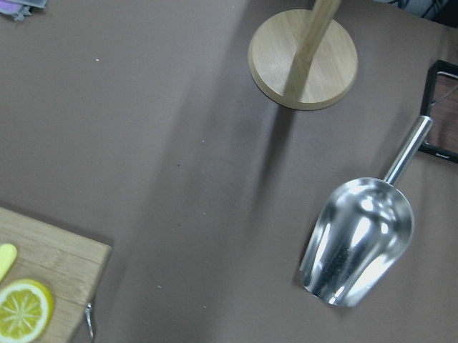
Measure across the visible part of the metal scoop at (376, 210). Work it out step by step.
True size ≈ 9.3 cm
Edges: (345, 183), (409, 240)
Size in the image = √((409 − 345)² + (240 − 183)²) = 86 px
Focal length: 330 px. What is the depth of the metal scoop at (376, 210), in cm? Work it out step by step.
Depth = focal length × true size / size in the image = 330 × 9.3 / 86 = 35.7 cm
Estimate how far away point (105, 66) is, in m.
0.445
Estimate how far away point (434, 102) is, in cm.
44.3
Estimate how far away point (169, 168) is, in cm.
41.2
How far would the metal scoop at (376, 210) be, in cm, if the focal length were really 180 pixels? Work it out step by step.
Depth = focal length × true size / size in the image = 180 × 9.3 / 86 = 19.5 cm
